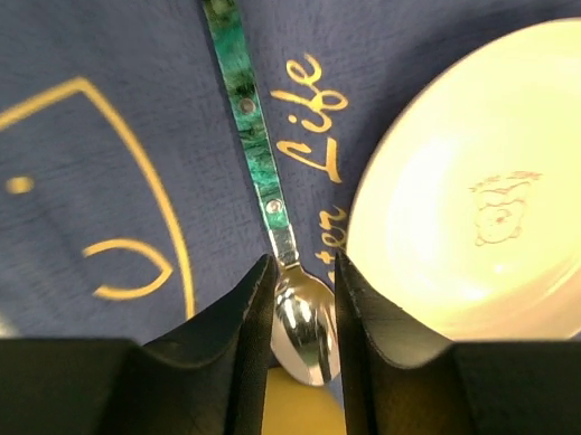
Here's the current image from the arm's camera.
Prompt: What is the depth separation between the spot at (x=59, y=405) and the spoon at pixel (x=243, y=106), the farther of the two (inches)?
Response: ~5.7 inches

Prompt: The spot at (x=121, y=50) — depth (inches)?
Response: ~6.3 inches

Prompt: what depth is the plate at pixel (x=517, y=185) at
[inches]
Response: ~9.1 inches

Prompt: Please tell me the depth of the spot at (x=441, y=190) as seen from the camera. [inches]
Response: ~8.7 inches

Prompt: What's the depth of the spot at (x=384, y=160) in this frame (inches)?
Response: ~7.3 inches

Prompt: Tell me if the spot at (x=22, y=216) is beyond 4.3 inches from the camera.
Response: yes

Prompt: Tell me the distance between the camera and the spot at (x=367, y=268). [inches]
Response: ~8.7 inches

